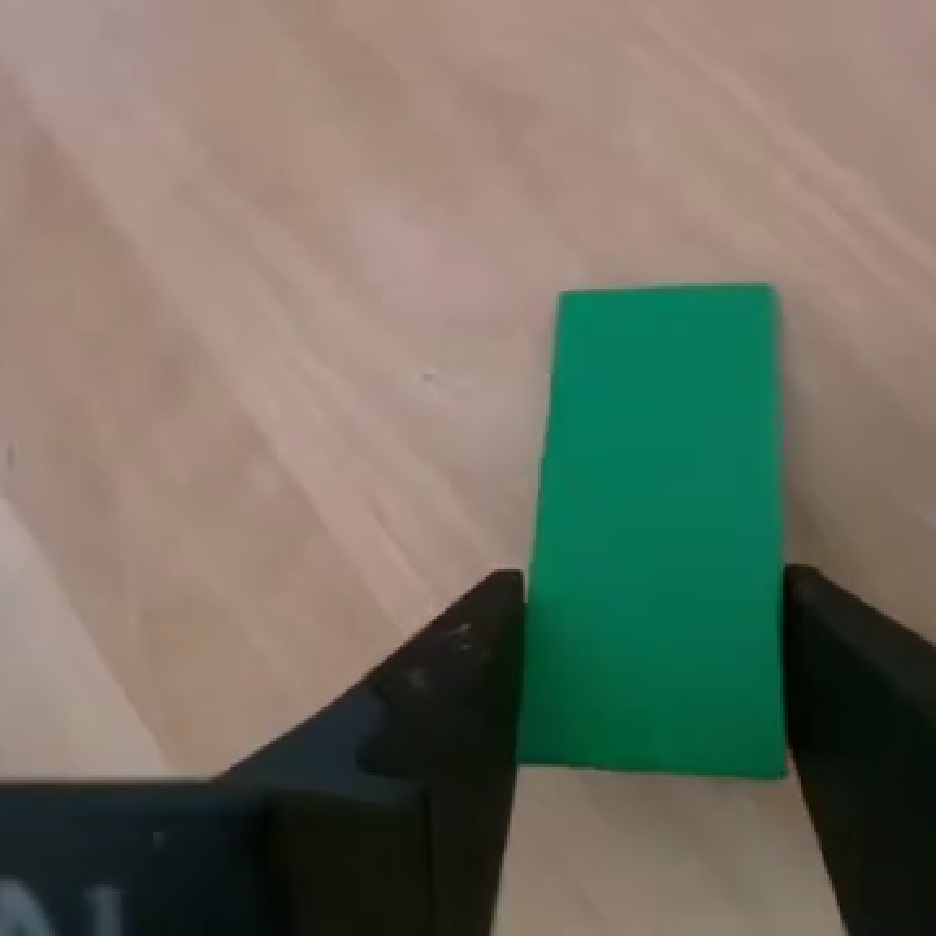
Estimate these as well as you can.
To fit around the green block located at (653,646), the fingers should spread 1.1 inches.
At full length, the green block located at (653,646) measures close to 2.4 inches.
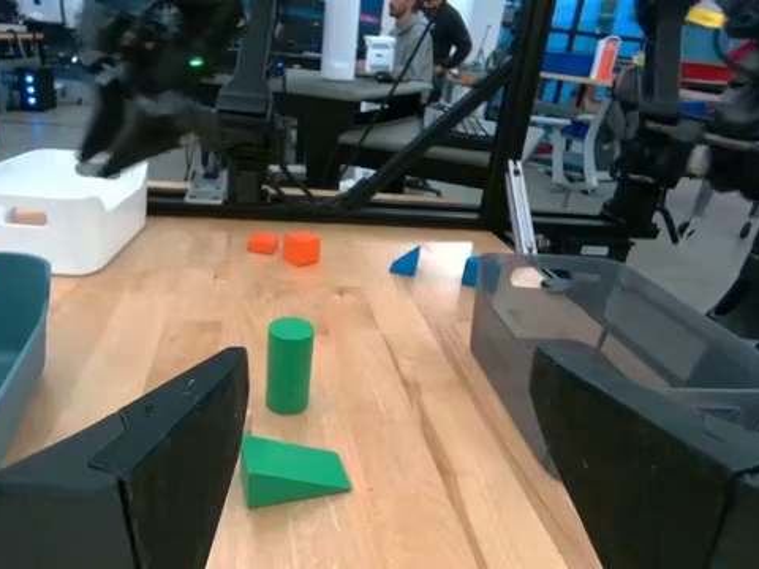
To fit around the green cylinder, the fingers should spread 1.1 inches.
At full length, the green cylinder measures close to 2.5 inches.
